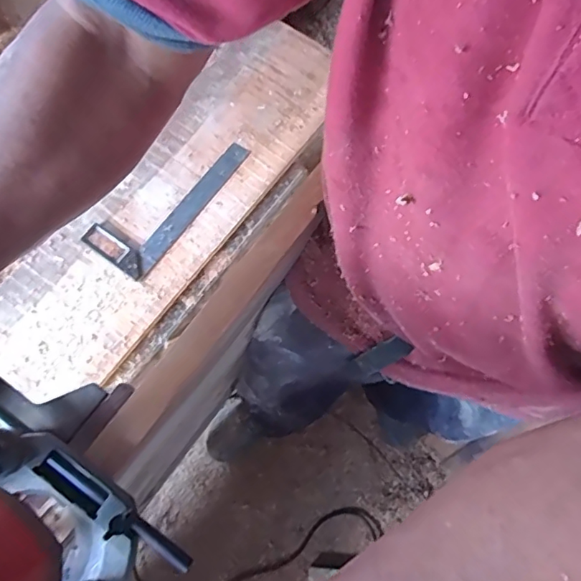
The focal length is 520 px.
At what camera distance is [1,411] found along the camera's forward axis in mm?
405

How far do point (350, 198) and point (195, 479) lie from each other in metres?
1.075

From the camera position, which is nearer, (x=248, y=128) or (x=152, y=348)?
(x=152, y=348)

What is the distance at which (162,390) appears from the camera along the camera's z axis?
0.429m

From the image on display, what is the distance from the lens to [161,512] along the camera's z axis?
3.966 ft

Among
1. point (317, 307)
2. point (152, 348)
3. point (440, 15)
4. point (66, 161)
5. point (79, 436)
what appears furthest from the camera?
point (152, 348)

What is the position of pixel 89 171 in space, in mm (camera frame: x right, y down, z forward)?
(-117, -69, 300)

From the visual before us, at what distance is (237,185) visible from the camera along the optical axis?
0.915 meters

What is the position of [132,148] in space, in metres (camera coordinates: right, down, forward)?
(-0.096, -0.086, 0.316)

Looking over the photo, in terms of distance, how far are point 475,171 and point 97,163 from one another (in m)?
0.207

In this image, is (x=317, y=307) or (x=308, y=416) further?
(x=308, y=416)

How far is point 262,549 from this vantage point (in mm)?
1181

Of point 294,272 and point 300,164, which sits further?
point 300,164

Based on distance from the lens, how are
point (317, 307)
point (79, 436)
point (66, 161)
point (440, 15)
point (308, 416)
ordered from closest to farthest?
point (440, 15) → point (66, 161) → point (79, 436) → point (317, 307) → point (308, 416)

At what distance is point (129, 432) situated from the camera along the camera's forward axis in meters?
0.422

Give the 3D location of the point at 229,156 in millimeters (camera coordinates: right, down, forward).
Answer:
(-109, -242, 934)

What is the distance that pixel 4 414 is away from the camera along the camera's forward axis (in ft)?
1.323

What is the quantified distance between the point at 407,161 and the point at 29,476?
0.352 meters

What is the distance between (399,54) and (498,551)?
22.4 cm

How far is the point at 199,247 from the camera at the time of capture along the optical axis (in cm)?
87.5

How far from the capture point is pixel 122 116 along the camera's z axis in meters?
0.298

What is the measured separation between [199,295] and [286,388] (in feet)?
0.705

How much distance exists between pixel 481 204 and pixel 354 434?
1094 mm
